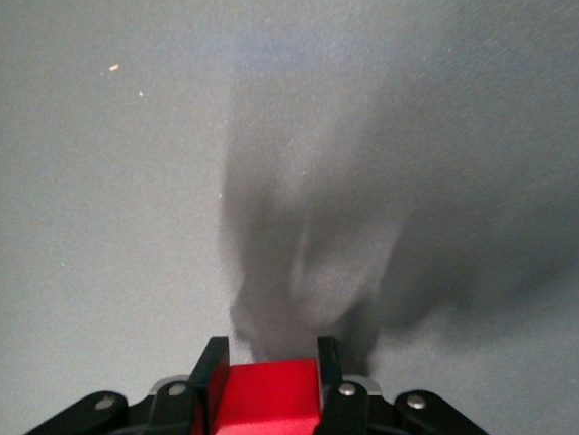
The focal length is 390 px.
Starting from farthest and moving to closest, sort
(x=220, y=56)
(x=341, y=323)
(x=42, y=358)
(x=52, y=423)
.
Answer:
(x=42, y=358) > (x=341, y=323) > (x=220, y=56) > (x=52, y=423)

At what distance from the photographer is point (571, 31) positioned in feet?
0.33

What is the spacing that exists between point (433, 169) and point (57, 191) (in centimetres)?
14.4

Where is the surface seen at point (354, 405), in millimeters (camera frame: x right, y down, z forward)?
(18, 52, 107)

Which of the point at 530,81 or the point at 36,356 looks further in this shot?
the point at 36,356

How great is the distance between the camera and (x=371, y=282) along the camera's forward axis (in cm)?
13.9

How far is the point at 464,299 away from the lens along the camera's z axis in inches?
5.22

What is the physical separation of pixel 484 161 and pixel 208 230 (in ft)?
0.32

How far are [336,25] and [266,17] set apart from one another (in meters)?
0.02

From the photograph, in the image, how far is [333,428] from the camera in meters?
0.09

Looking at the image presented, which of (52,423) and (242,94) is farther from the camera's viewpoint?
(242,94)

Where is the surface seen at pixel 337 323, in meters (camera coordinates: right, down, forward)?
(0.018, 0.041, 0.149)

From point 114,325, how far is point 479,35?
181mm

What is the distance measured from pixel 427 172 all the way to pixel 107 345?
16.4 centimetres

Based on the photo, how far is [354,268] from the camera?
13.9 centimetres

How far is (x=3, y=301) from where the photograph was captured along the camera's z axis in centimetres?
19.2

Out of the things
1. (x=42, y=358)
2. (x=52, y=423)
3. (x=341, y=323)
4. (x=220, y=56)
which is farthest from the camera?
(x=42, y=358)

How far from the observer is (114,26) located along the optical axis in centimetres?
12.8

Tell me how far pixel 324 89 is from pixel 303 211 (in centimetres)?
4.0

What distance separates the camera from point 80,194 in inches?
6.14

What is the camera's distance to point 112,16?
0.416 feet

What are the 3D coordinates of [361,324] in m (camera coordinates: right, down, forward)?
(0.027, 0.040, 0.146)

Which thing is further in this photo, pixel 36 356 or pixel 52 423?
pixel 36 356
